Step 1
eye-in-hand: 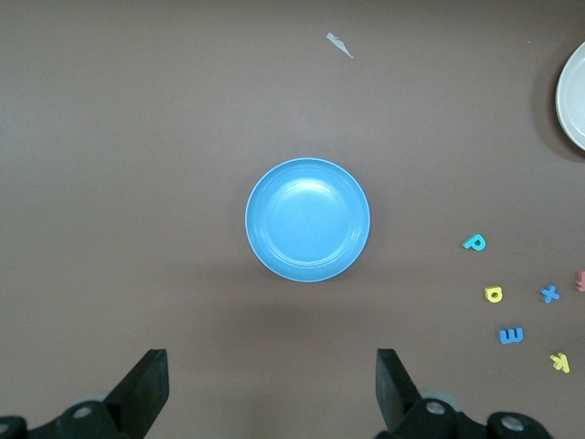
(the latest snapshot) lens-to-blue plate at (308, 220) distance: 579 millimeters.
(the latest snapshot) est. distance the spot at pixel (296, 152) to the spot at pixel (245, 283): 233 millimeters.
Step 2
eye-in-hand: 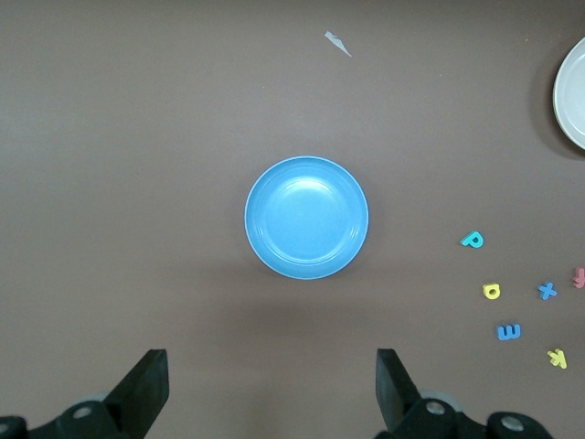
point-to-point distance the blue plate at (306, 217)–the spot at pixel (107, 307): 382 millimeters.
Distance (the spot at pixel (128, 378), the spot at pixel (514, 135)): 635 millimeters.
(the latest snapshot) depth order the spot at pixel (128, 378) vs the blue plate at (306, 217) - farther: The blue plate at (306, 217).
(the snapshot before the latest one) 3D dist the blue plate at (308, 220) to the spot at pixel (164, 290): 272 millimeters.
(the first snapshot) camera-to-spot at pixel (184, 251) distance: 595 millimeters.
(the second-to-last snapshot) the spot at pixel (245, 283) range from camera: 597 millimeters.
